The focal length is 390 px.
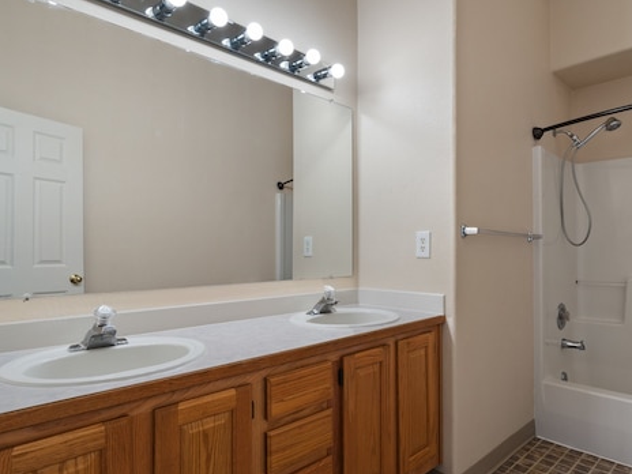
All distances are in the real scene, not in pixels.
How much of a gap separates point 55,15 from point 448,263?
5.33ft

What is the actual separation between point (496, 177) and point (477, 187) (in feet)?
0.66

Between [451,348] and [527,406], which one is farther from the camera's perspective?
[527,406]

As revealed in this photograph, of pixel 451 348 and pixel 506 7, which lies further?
pixel 506 7

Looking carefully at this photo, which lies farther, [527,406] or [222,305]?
[527,406]

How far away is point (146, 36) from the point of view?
59.1 inches

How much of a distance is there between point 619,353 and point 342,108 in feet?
7.59

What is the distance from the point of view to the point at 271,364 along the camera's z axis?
1126 mm

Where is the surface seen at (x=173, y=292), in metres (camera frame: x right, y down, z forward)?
(-0.52, 0.21, 1.53)

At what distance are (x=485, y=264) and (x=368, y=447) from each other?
3.25ft

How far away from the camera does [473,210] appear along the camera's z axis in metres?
1.76

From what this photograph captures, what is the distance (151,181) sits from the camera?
1491mm

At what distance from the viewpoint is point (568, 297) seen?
2443 millimetres

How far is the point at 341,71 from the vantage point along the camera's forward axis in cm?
197

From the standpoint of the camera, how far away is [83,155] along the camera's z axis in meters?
1.36

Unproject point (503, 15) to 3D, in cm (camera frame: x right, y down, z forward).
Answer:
(99, -116, 200)

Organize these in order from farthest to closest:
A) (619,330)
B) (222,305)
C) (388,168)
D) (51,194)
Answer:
(619,330) → (388,168) → (222,305) → (51,194)

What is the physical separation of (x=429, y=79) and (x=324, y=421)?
1.51 metres

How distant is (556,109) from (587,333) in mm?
1518

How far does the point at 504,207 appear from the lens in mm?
1949

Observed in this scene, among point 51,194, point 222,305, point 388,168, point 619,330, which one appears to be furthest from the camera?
point 619,330

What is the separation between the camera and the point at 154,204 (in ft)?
4.89

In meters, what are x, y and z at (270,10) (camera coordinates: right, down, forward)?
(-0.19, -1.01, 1.82)
